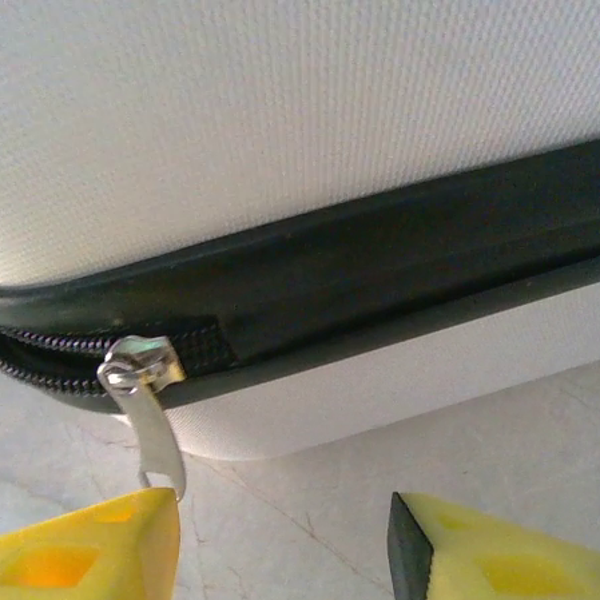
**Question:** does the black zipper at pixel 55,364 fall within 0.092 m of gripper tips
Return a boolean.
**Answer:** true

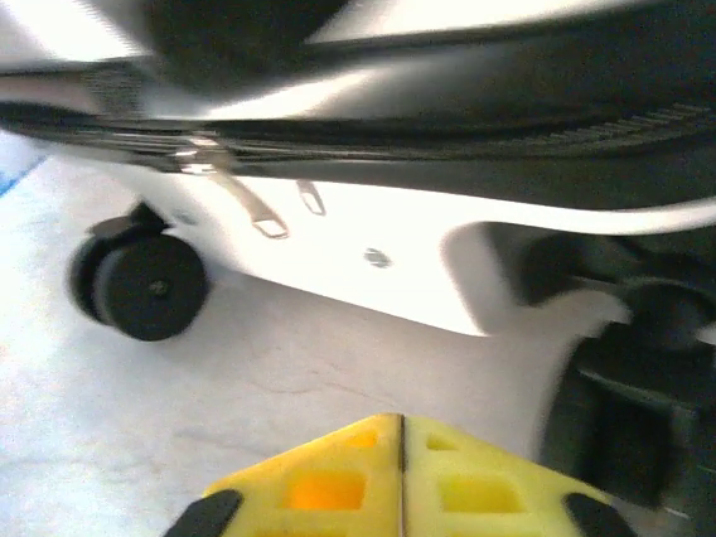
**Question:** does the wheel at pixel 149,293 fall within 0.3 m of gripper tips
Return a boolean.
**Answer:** true

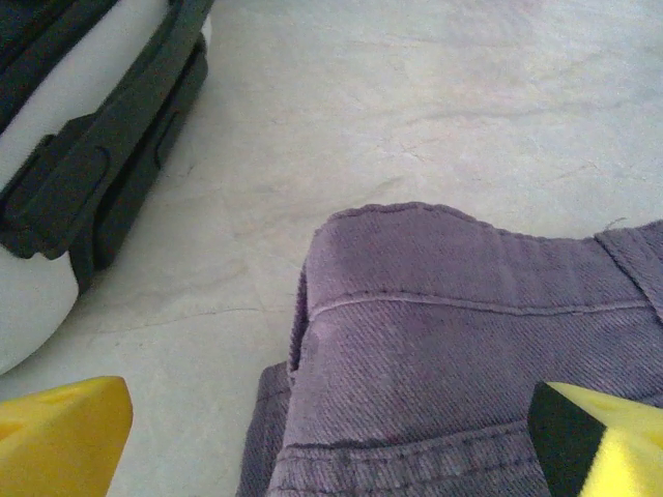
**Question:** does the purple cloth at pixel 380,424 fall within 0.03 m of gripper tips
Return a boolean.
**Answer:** true

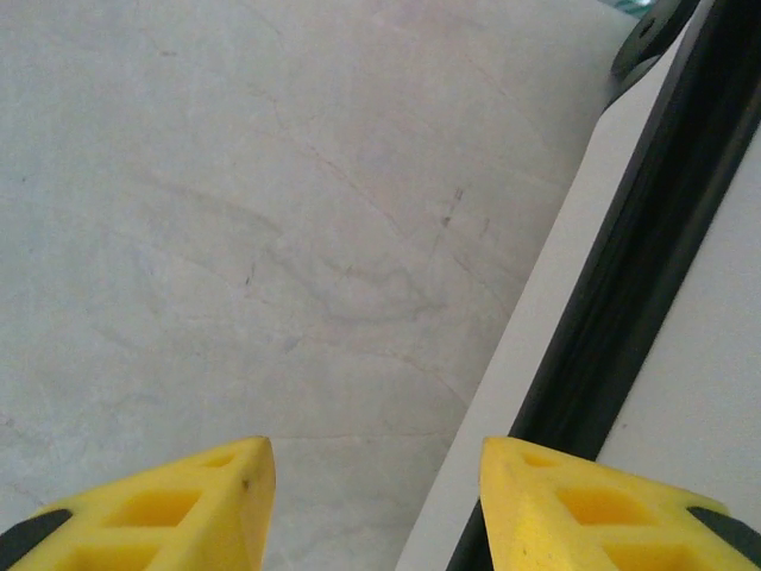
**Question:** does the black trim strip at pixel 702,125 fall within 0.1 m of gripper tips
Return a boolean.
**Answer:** false

